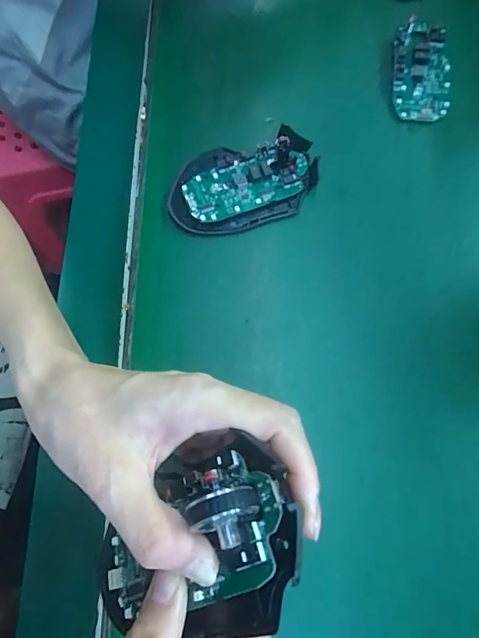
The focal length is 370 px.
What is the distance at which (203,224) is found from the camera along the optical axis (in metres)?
0.282

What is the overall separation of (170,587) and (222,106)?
50.5 centimetres

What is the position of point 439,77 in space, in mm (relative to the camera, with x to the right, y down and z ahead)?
(162, -197, 314)

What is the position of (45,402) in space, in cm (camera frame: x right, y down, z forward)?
(-8.3, 3.6, 15.2)

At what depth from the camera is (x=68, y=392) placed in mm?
154

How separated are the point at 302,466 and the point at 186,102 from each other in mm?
502

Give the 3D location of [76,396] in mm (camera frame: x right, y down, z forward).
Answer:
(-70, 33, 152)

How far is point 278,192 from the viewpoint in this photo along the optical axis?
0.936 feet

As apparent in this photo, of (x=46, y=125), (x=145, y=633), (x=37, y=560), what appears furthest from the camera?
(x=46, y=125)

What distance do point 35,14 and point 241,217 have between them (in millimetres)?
397

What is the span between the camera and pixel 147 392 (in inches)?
5.80

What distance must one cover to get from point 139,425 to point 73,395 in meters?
0.034

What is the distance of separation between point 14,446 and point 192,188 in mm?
222

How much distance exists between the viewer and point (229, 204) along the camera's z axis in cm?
28.5

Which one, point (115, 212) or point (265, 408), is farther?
point (115, 212)

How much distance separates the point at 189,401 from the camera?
143 mm

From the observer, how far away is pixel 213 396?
0.145 metres

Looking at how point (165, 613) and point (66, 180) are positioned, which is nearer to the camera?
point (165, 613)

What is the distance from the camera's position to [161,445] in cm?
14.4

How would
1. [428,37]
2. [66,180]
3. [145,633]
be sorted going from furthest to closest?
1. [66,180]
2. [428,37]
3. [145,633]

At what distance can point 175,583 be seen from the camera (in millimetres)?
140

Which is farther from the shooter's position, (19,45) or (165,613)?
(19,45)
